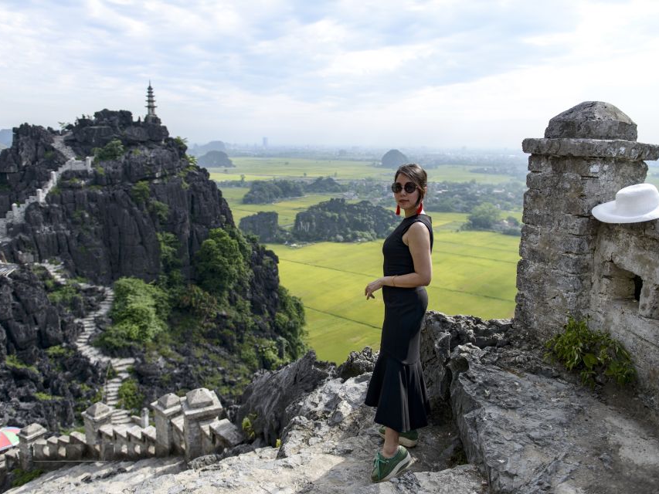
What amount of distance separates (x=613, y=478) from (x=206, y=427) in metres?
7.02

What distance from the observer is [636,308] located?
5279 millimetres

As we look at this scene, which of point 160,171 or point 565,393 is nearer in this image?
point 565,393

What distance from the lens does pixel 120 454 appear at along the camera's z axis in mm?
11805

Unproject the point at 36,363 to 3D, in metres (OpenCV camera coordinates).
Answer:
(-15.62, 6.21, 27.11)

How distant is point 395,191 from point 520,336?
3.15 m

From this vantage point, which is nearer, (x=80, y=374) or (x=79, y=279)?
(x=80, y=374)

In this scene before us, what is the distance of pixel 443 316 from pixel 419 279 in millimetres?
2977

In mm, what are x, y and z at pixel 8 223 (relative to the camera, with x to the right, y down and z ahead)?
(-20002, -1465, 31611)

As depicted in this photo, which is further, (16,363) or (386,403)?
(16,363)

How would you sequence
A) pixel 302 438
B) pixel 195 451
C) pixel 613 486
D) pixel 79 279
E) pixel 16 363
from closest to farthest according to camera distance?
pixel 613 486 → pixel 302 438 → pixel 195 451 → pixel 16 363 → pixel 79 279

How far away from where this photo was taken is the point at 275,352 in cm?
3593

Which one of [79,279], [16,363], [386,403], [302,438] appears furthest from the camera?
[79,279]

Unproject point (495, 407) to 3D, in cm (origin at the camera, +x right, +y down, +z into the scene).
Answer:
(163, 158, 501)

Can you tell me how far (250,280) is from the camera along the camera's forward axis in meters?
40.4

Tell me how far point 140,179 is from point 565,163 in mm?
36015

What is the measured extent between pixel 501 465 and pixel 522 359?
6.02 ft

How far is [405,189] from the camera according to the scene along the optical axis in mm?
4447

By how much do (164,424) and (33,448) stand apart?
20.0 ft

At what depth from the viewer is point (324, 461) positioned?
17.5ft

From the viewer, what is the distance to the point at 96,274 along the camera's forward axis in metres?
34.0

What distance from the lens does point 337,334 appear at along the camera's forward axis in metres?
39.4

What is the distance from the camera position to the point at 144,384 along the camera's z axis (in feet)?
90.5
